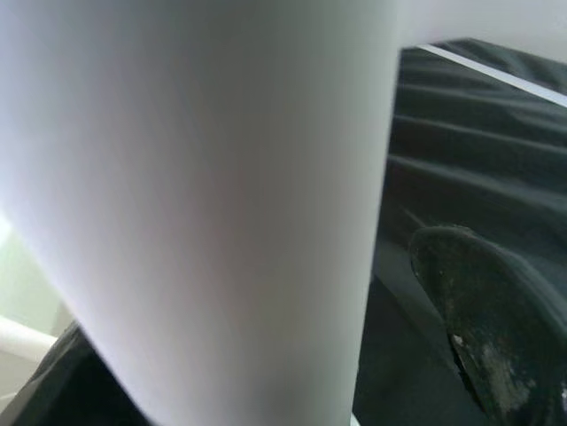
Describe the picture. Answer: A blurry, pale grey tapered object fills much of the close-up view, with a shiny black ridged surface behind it and a dark, scuffed, rounded piece at the lower right.
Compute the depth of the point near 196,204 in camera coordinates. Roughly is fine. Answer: 76 mm
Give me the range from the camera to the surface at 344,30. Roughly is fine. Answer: 95 mm
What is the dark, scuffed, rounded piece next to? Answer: It is next to a large, blurry, pale grey tapered object.
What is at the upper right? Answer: It is a shiny black surface with ridges or folds and a thin white strip across it.
